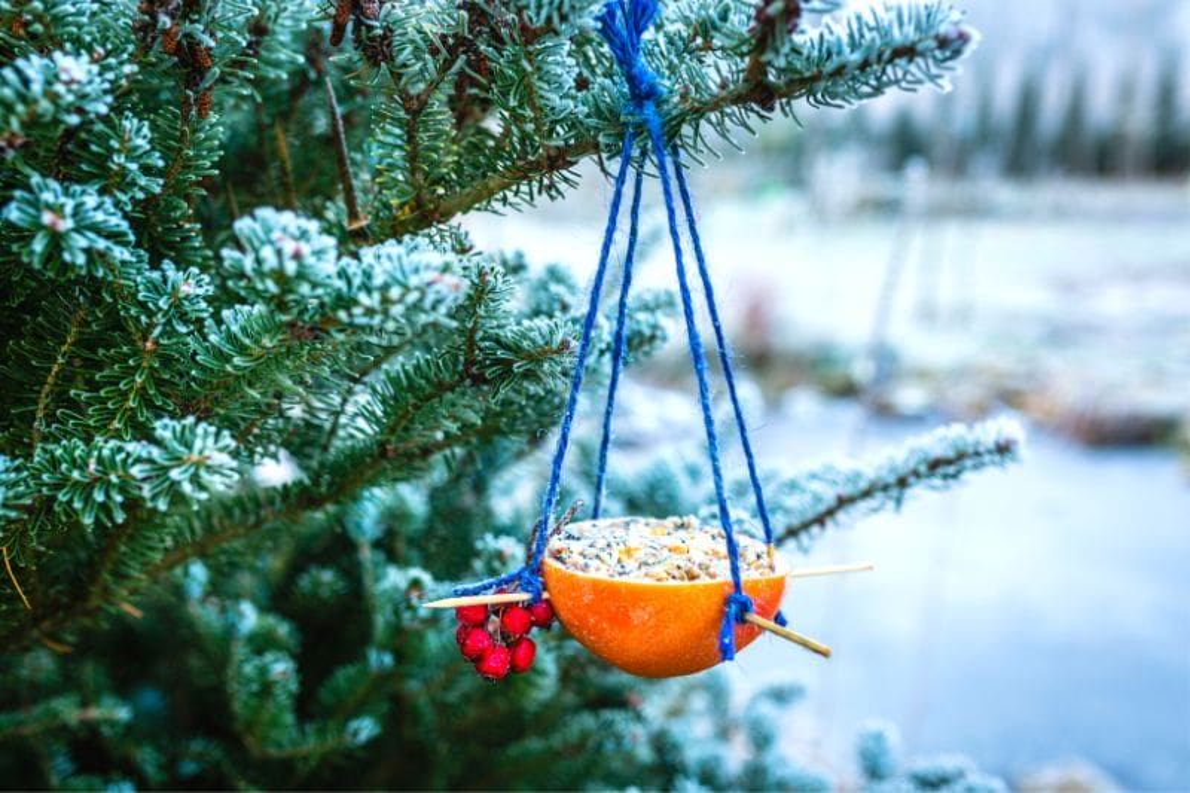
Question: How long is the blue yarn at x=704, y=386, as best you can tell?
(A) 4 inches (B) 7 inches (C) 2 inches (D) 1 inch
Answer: (B) 7 inches

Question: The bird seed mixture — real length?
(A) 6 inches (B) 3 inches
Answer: (B) 3 inches

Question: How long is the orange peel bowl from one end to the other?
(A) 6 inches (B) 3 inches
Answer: (B) 3 inches

